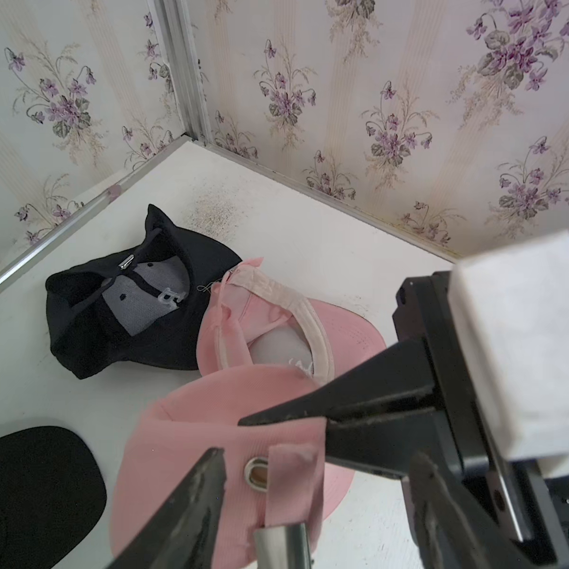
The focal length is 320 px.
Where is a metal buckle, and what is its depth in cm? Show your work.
Pixel: (282, 544)
Endpoints: (255, 551), (308, 545)
Span in the image = √((308 − 255)² + (551 − 545)²) = 53 px
Actual span ≈ 1.7 cm
Distance = focal length × actual span / span in the image = 320 × 1.7 / 53 = 10.3 cm
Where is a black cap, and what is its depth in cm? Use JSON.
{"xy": [93, 320], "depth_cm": 41.8}
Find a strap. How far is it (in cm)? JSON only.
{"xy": [297, 482], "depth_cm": 11.1}
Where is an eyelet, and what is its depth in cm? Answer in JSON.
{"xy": [258, 471], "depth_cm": 11.4}
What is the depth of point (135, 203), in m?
0.563
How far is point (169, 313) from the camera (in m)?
0.436
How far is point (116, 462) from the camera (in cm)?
36.2
